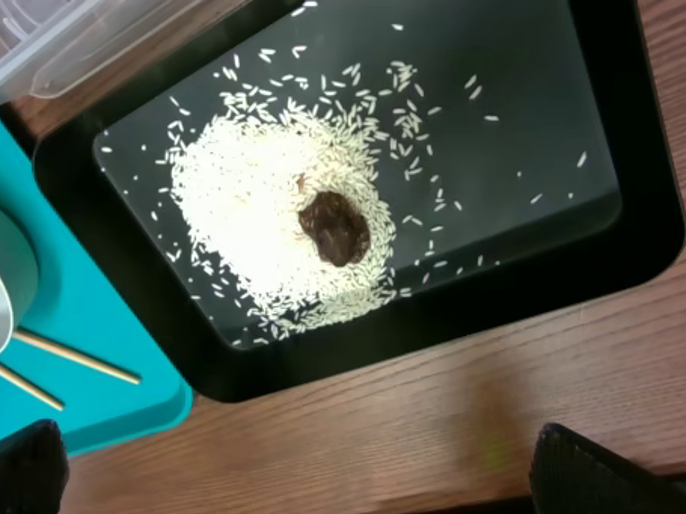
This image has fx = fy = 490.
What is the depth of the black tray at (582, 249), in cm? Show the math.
Physical size ≈ 27.3 cm
Edge pixels: (88, 249), (652, 82)
Apparent size = √((652 − 88)² + (249 − 82)²) = 588 px
Depth = focal length × physical size ÷ apparent size = 490 × 27.3 ÷ 588 = 22.8 cm
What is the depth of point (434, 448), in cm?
34.9
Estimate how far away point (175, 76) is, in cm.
24.6
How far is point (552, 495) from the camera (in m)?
0.09
